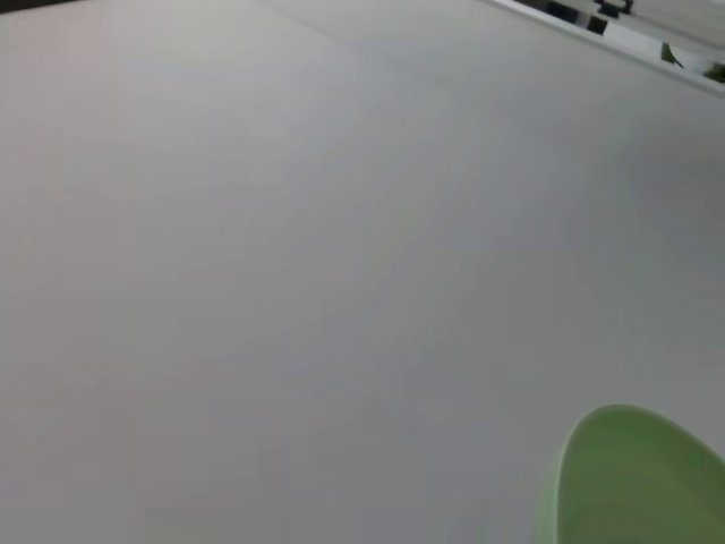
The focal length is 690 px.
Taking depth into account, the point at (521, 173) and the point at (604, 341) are 18.9cm apart.
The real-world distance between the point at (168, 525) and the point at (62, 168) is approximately 28.5cm.
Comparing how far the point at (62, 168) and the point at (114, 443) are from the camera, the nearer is the point at (114, 443).
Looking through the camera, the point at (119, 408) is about 34.8cm away.
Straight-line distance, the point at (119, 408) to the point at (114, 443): 2.1cm.
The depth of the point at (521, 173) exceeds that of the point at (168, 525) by 27.2cm.
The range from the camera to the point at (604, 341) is 44.2cm.
